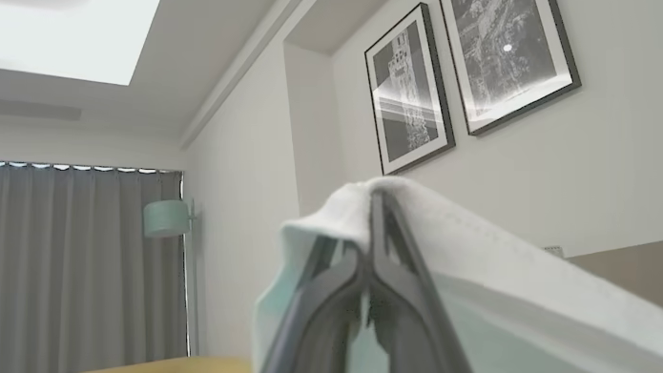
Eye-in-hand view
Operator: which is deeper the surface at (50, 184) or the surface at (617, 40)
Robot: the surface at (50, 184)
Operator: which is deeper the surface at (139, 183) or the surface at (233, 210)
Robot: the surface at (139, 183)
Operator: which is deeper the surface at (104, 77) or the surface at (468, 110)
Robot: the surface at (104, 77)
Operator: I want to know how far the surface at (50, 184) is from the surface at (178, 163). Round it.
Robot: 3 feet
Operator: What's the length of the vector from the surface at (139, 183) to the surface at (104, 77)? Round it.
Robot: 3 feet
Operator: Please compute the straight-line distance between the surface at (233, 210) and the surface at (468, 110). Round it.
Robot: 6 feet
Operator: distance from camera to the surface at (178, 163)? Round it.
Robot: 13 feet
